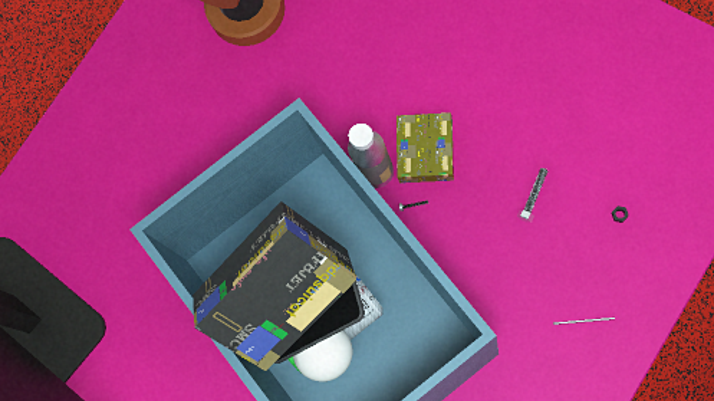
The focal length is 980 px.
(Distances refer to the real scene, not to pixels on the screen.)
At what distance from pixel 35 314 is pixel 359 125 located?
526 mm

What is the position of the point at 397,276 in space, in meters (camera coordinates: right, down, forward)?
(0.054, 0.102, 1.313)

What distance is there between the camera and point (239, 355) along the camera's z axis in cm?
116.9

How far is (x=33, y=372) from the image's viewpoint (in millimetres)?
1192

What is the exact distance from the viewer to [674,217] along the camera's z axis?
4.196ft

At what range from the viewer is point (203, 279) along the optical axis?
135.4 centimetres

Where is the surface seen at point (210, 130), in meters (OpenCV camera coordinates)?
(-0.206, -0.099, 1.417)

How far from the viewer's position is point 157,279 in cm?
136.8

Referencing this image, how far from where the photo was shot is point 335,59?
141.7 cm

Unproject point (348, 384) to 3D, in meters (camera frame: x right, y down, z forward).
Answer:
(-0.012, 0.241, 1.283)

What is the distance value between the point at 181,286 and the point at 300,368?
0.172 metres

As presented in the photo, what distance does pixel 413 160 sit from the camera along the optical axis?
132.8 cm

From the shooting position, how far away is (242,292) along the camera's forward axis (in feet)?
3.564

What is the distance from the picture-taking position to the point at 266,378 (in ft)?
4.024
